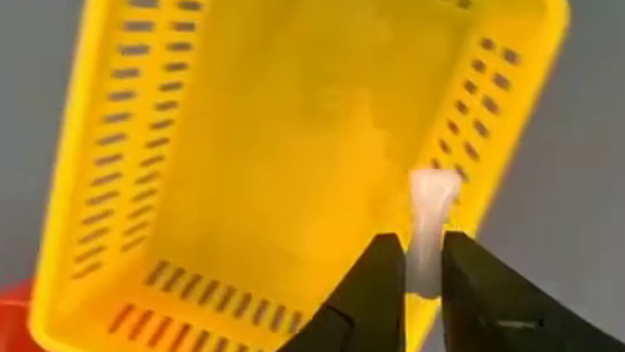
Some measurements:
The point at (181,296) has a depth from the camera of 21.2 cm.
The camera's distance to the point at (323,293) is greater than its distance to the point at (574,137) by 3.2 cm.
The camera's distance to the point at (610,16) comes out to 17.4 cm.
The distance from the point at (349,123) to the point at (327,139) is 1.0 cm.
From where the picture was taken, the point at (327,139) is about 20.3 cm away.
